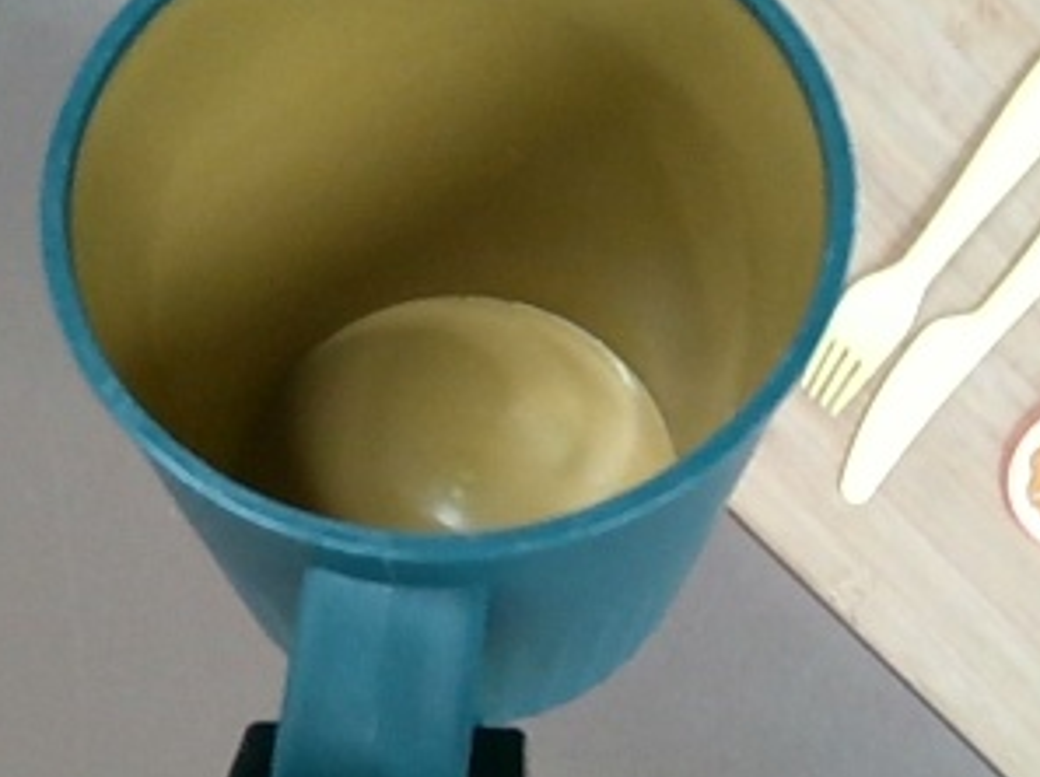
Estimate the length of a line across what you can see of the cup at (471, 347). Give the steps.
Real size ≈ 7.4 cm
Opposite edges: (163, 473), (854, 192)
Size in the image = √((854 - 163)² + (473 - 192)²) = 746 px
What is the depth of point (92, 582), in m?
0.499
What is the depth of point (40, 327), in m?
0.496
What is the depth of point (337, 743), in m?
0.128
